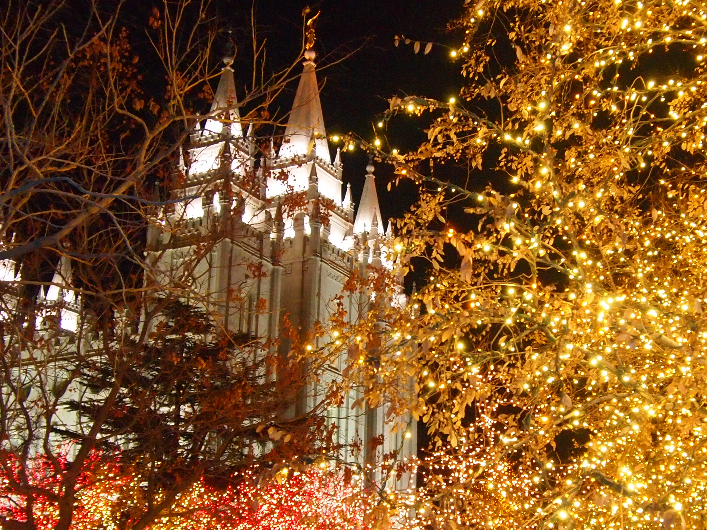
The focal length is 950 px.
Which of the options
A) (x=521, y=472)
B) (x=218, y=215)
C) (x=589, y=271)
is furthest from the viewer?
(x=521, y=472)

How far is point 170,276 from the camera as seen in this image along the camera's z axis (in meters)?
12.0

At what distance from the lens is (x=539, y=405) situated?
29.9 ft

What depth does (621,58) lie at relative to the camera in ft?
29.3

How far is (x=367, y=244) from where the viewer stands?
57491mm

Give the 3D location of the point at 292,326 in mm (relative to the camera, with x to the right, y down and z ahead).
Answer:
(-916, 939, 14356)

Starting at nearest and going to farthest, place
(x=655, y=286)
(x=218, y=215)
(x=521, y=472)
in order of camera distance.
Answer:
(x=655, y=286), (x=218, y=215), (x=521, y=472)

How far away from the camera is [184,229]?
41.2 ft

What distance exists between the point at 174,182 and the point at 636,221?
5860 millimetres

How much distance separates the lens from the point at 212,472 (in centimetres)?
2230

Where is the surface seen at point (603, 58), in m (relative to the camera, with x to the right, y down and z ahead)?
(2.31, -1.90, 8.69)

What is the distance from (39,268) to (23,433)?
35.8 feet

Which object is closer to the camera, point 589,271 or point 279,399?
point 589,271

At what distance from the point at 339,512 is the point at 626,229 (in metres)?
14.4

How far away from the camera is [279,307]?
58.1 m

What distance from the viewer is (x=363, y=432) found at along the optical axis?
193 ft

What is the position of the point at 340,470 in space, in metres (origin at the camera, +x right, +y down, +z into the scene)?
(-0.40, 6.15, 28.12)

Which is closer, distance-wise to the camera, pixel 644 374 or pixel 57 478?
pixel 644 374

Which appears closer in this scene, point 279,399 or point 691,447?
point 691,447

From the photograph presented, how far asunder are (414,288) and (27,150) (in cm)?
410

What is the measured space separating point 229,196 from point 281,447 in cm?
571

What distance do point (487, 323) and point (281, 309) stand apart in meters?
48.2

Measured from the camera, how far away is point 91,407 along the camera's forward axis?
22172mm
